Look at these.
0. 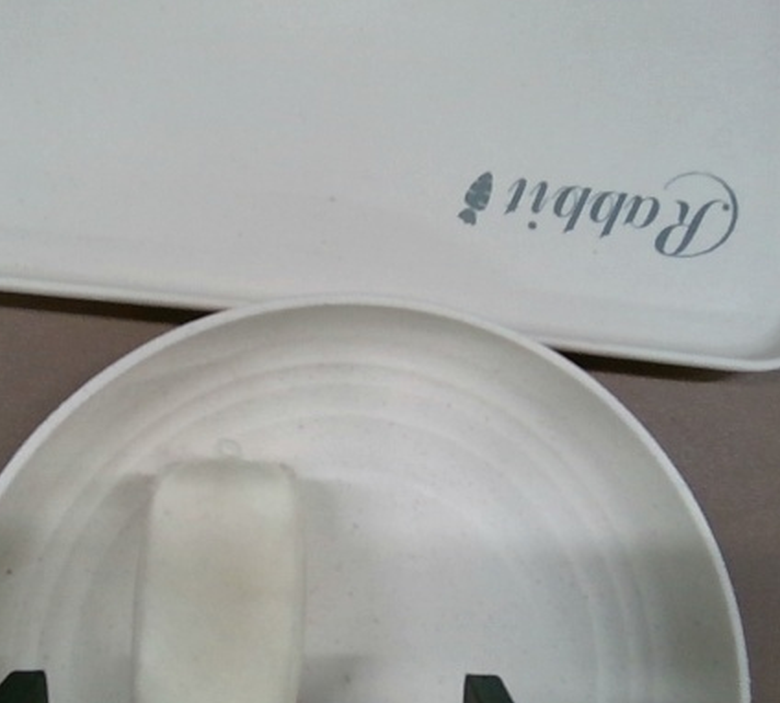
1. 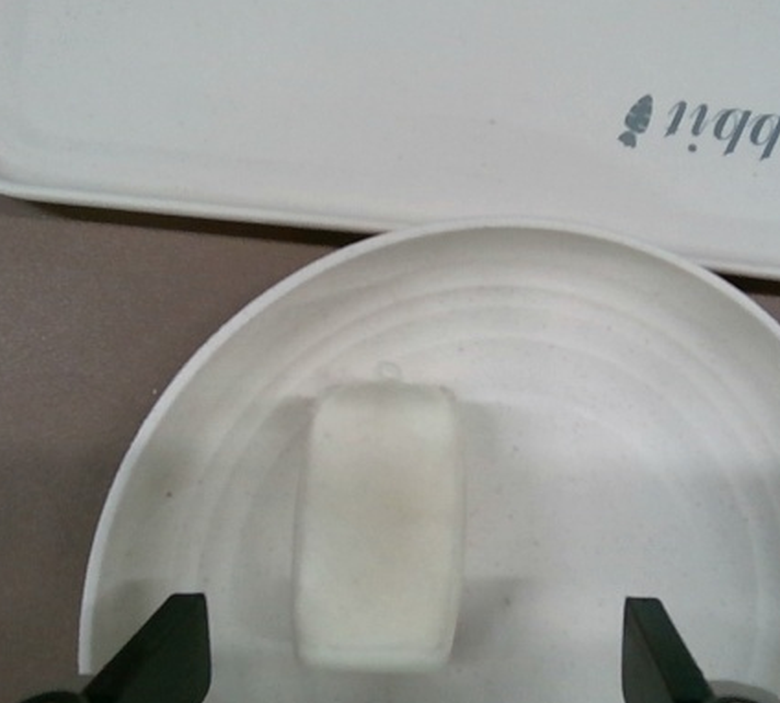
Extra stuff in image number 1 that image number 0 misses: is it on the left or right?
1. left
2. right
1.

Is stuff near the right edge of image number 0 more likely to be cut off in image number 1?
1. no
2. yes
2.

